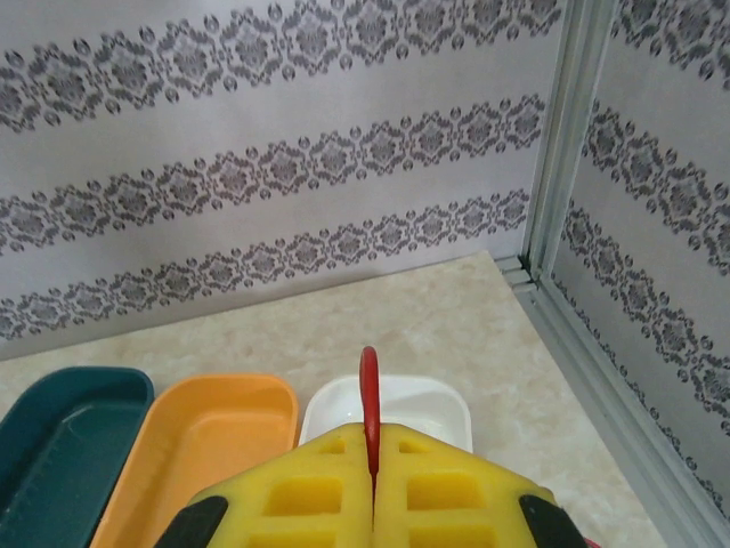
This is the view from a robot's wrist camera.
Could you work out the distance between the surface at (46, 456) and the surface at (597, 430)?
A. 1.179 meters B. 0.626 meters
B.
Identify the one closer to the camera: the surface at (597, 430) or the surface at (178, 32).
A. the surface at (178, 32) B. the surface at (597, 430)
A.
How far away from the viewer does the surface at (651, 466) sit?
A. 0.238 meters B. 0.458 meters
B.
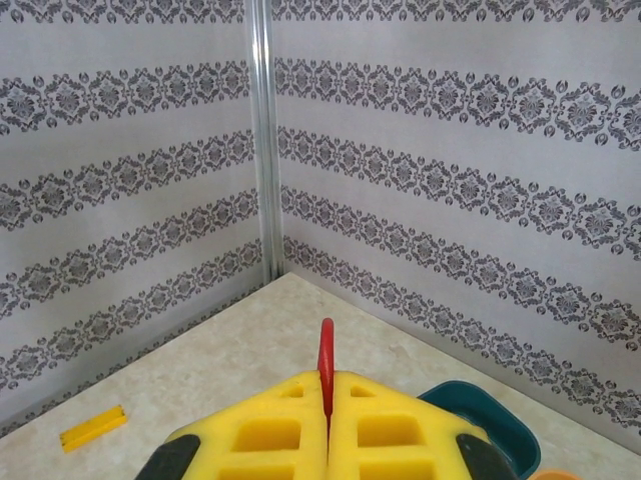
Could you work out the distance between the surface at (561, 282) and the surface at (176, 273)?
A. 1.269 meters B. 2.287 meters C. 0.704 meters
C.
Identify the one closer to the camera: the surface at (561, 282) or the surface at (378, 177).
A. the surface at (561, 282) B. the surface at (378, 177)
A.
How far away from the viewer does the surface at (83, 397) sit?
A. 1.364 meters B. 0.679 meters
B.
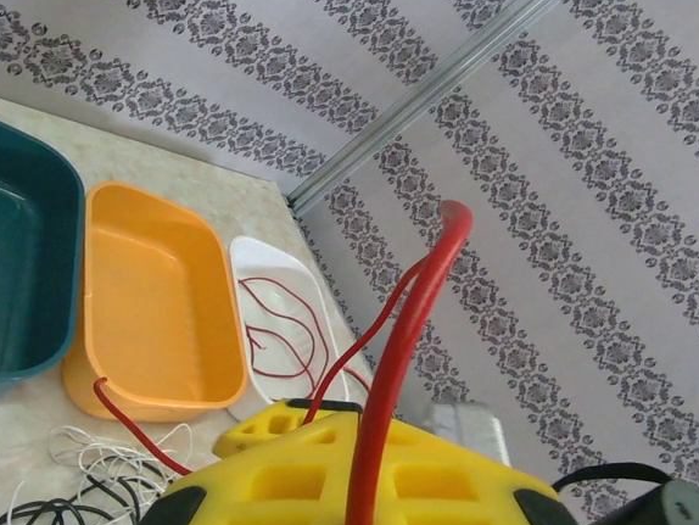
Could you work out the distance between the surface at (683, 81) and the surface at (54, 346)?
A. 1.531 meters B. 0.822 meters C. 0.442 meters
B.
Identify the one closer to the camera: the surface at (273, 83) or the surface at (336, 229).
A. the surface at (336, 229) B. the surface at (273, 83)
B.
How far away from the viewer does the surface at (54, 346) sit?
A. 0.571 meters B. 0.905 meters C. 0.360 meters
C.
